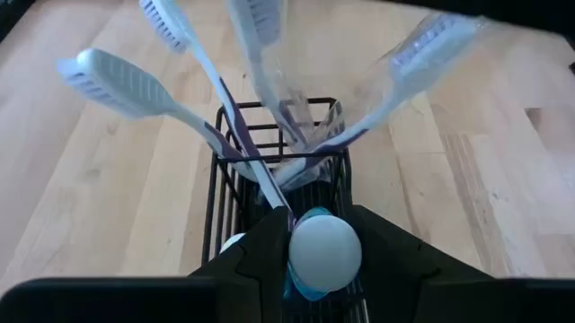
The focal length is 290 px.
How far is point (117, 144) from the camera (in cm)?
29.0
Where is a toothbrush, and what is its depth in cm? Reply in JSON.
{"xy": [104, 77], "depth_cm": 7.8}
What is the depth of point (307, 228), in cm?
8.8
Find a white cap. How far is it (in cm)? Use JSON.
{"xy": [324, 242], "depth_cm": 8.6}
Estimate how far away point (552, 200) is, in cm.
24.2
